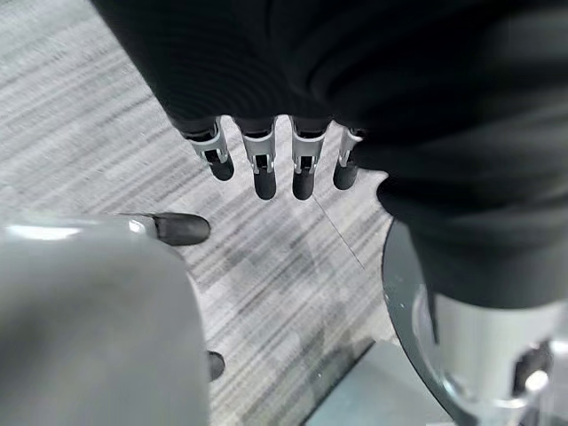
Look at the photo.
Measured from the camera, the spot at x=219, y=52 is 64mm away.
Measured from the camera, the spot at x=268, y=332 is 589mm away.
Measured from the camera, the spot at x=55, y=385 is 158mm away.
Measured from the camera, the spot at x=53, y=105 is 438mm away.
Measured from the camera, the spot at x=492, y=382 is 70mm away.
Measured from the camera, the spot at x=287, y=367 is 606mm away.
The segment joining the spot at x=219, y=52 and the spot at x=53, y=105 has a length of 544mm.
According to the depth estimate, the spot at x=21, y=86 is 420mm from the camera.
